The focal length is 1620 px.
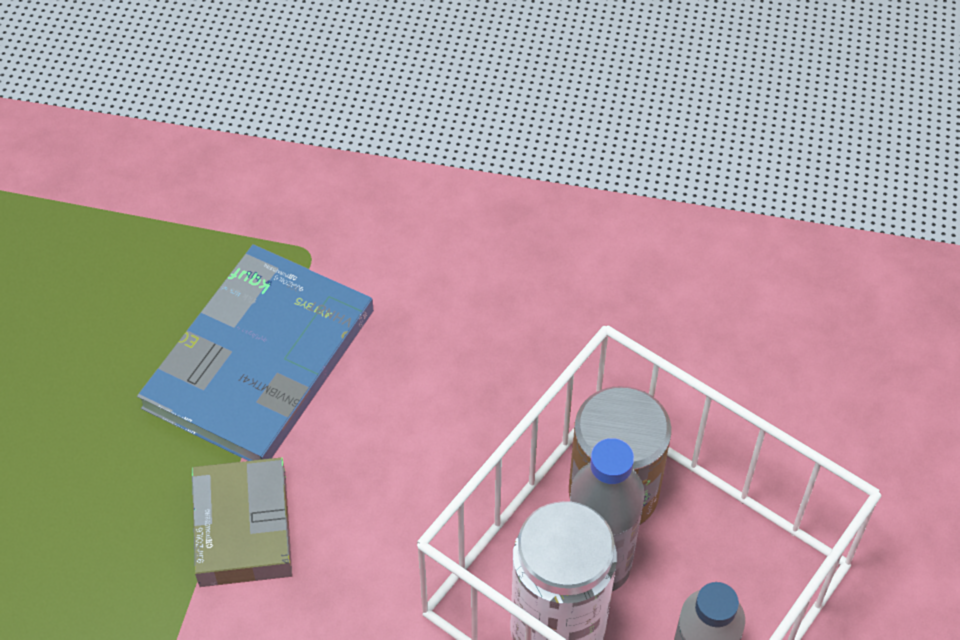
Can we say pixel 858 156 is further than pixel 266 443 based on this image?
Yes

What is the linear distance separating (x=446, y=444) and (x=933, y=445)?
406 millimetres

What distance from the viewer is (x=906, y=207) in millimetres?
2527

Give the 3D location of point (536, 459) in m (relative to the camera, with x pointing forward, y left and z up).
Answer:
(1.340, -0.047, -0.116)

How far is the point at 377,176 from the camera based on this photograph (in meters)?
1.510

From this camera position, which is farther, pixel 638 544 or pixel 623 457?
pixel 638 544

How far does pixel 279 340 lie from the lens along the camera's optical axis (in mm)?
1381

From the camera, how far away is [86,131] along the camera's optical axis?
1.541 meters

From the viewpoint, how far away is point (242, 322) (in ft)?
4.566

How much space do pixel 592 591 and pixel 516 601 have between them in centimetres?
7.3

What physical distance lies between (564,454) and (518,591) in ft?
0.679

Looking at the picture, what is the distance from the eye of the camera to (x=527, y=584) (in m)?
1.133

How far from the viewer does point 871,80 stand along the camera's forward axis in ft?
8.784

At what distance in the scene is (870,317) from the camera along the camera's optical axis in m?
1.421

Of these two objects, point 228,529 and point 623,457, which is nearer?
point 623,457

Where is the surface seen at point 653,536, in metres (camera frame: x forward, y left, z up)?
(1.300, -0.140, -0.174)

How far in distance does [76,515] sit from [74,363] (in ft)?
0.486
